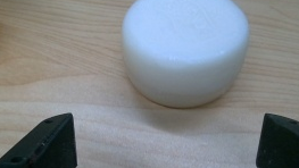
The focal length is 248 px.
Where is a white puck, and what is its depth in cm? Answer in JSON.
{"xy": [184, 43], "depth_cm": 11.3}
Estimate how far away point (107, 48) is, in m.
0.164
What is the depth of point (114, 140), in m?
0.130
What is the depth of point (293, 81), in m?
0.145
